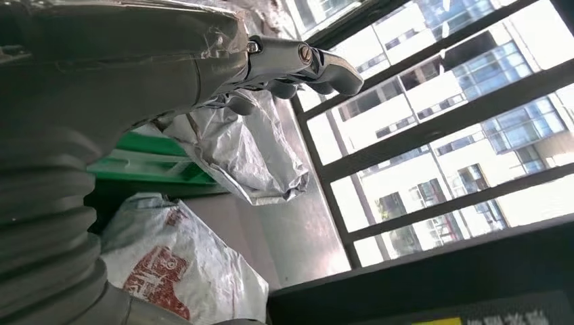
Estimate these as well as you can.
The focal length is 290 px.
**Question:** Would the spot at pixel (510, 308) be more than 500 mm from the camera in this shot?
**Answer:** no

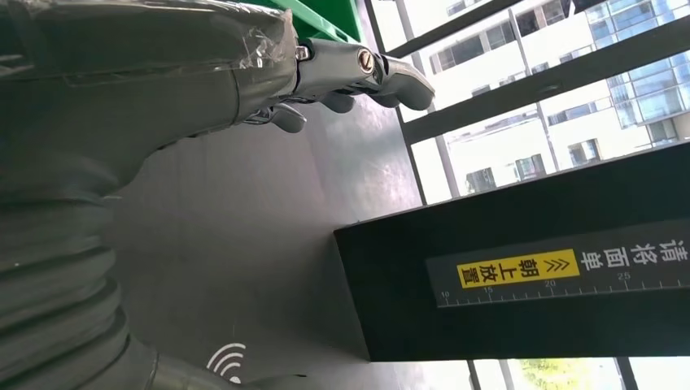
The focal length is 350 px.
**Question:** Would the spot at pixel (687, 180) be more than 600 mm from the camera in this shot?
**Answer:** no

